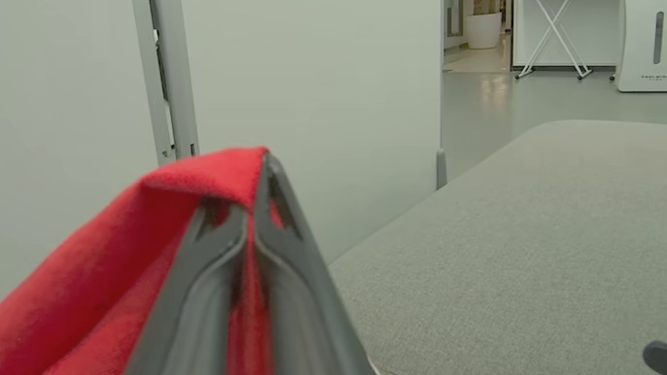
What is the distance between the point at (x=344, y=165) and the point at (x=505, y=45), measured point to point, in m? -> About 4.322m.
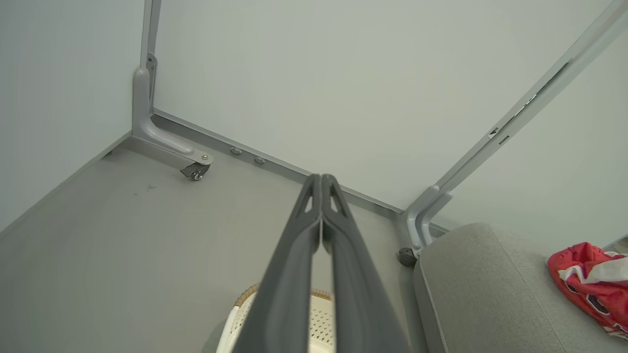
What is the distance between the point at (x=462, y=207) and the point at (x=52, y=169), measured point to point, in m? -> About 1.113m.
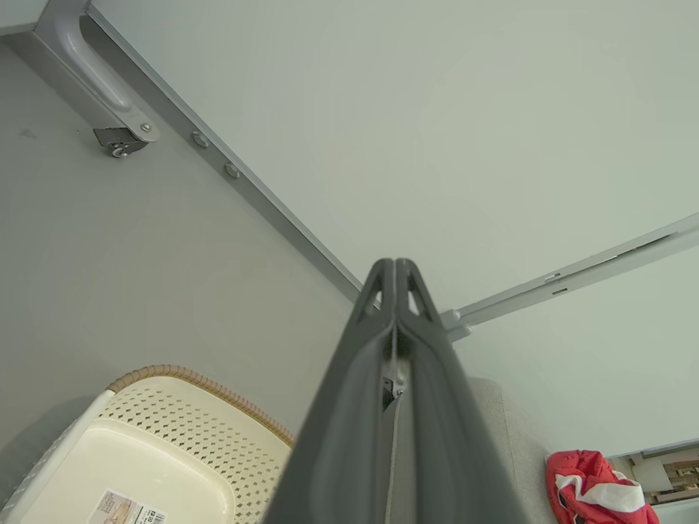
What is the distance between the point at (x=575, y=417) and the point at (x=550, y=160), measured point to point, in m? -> About 0.923m.
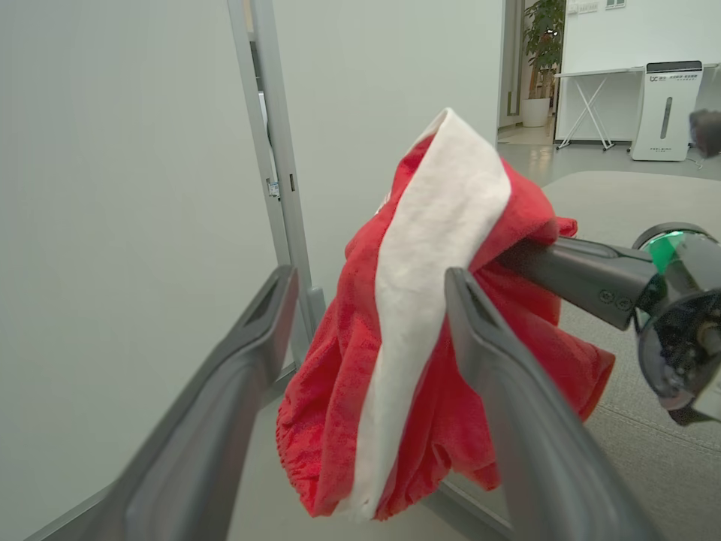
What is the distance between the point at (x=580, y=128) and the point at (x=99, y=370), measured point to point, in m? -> About 3.932m.
